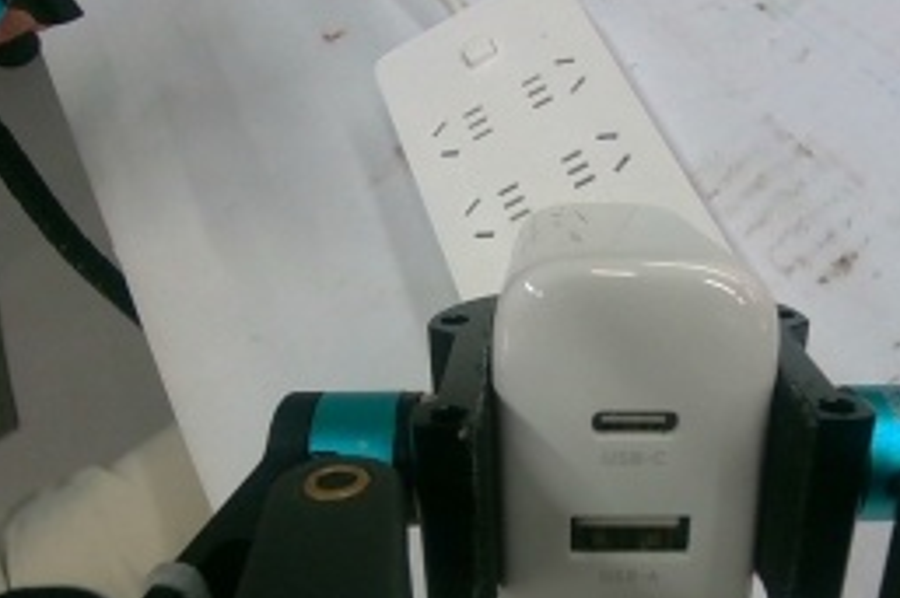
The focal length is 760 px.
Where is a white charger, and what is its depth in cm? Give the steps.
Location: (632, 456)
Endpoints: (502, 438), (761, 438)
Size in the image = 761 - 502 = 259 px
Physical size: about 3.1 cm
Depth = focal length * physical size / size in the image = 760 * 3.1 / 259 = 9.1 cm
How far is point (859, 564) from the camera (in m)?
0.223
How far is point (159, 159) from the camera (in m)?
0.381
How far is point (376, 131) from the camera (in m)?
0.344
